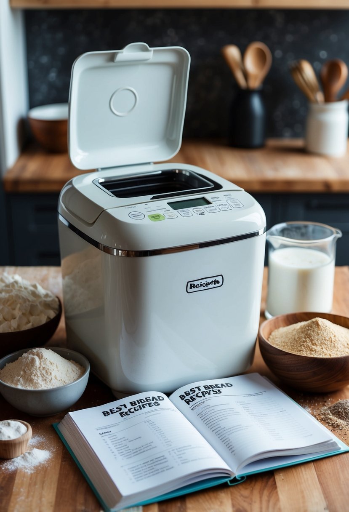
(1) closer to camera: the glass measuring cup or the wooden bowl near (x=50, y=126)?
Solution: the glass measuring cup
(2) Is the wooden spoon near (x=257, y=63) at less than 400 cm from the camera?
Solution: yep
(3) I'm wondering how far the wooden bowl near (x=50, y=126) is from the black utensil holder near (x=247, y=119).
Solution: about 52 cm
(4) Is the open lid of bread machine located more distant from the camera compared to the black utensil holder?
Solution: nope
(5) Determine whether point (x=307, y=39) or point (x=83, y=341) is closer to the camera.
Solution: point (x=83, y=341)
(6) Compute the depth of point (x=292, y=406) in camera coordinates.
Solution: about 140 cm
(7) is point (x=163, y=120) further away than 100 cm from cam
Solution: yep
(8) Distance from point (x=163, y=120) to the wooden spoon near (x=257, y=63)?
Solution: about 96 cm
